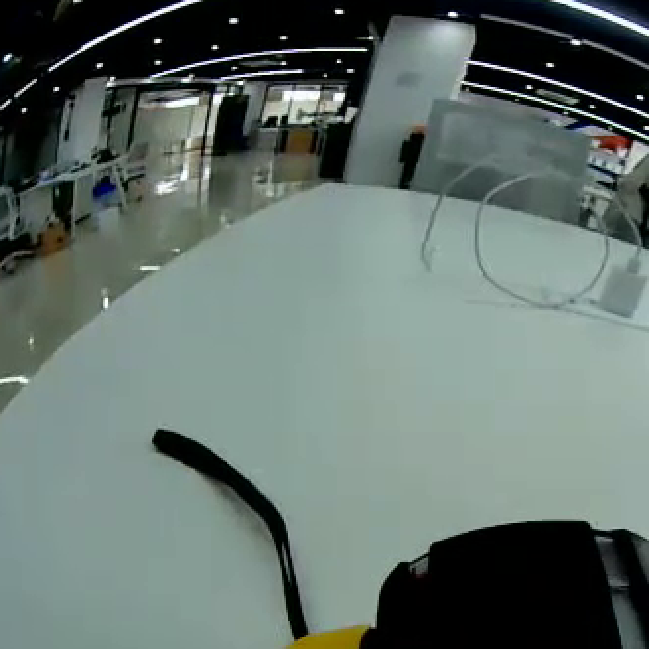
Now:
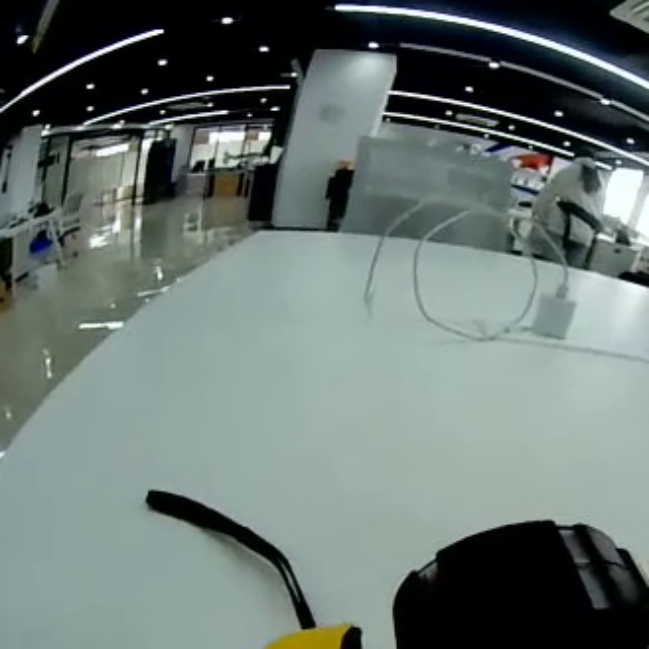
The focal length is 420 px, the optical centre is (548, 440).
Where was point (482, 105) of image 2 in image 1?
[562, 82]
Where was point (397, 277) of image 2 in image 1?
[457, 236]
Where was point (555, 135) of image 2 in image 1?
[635, 118]
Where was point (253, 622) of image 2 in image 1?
[246, 587]
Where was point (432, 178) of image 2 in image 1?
[507, 148]
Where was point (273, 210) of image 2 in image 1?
[344, 168]
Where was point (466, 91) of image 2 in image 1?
[547, 67]
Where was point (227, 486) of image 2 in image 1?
[241, 433]
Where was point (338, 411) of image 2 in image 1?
[375, 365]
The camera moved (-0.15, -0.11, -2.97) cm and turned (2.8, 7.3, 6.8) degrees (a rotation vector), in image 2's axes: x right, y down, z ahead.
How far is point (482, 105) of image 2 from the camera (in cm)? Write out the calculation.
Match in image 1: (562, 82)
Lens distortion: too large to triangulate
Estimated depth ≈ 465.0 cm
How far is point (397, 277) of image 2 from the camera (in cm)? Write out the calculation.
Match in image 1: (457, 236)
Lens distortion: too large to triangulate
Estimated depth ≈ 59.7 cm
